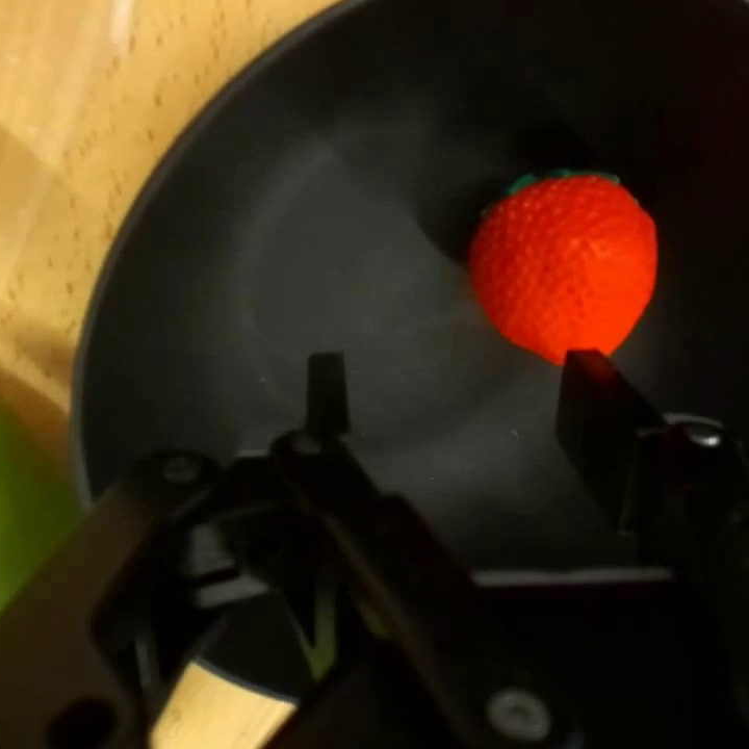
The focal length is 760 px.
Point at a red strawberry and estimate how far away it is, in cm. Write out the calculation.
Position in the image: (561, 261)
Edge pixels: (474, 289), (655, 249)
Span in the image = √((655 - 474)² + (289 - 249)²) = 185 px
True span ≈ 4.2 cm
Depth = focal length × true span / span in the image = 760 × 4.2 / 185 = 17.3 cm
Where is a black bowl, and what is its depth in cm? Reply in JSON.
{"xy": [288, 256], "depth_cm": 19.3}
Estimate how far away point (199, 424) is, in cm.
18.8
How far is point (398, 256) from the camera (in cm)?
20.2
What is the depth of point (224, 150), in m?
0.143
